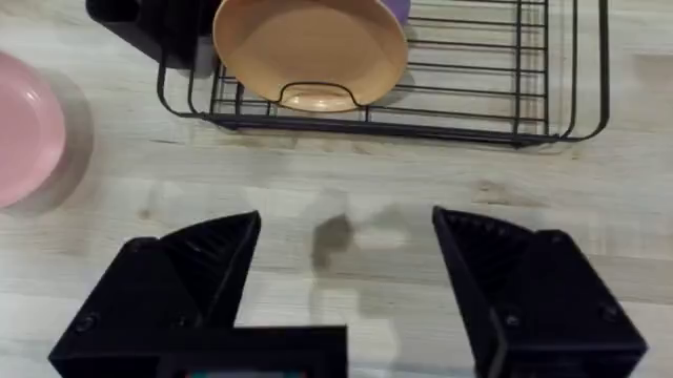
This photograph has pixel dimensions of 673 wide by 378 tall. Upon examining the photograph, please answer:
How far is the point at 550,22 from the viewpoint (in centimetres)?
43.3

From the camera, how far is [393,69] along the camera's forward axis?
36.6cm

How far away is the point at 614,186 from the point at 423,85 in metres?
0.228

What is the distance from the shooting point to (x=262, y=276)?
410 mm

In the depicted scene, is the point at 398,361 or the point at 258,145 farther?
the point at 258,145

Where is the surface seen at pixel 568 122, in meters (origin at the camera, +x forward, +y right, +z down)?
(0.416, 0.246, -0.067)

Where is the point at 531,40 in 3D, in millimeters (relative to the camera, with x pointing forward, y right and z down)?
(430, 213, -161)

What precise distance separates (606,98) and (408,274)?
24.2 centimetres

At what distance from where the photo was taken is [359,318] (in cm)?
39.8

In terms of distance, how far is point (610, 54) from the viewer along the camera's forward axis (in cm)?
42.6

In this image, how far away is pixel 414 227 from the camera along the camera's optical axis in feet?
1.341

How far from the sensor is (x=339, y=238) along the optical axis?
0.411m

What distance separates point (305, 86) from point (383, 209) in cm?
15.5

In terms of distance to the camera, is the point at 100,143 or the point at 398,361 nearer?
the point at 398,361

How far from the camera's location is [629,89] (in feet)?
1.377

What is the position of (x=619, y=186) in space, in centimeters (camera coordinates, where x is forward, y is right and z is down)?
(40.5, 29.4, 0.3)

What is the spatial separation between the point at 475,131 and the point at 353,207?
5.73 inches

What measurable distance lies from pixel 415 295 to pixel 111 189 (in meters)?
0.354

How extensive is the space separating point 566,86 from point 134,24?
43.2 centimetres

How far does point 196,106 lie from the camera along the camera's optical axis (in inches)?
17.39

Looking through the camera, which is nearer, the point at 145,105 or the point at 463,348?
the point at 463,348
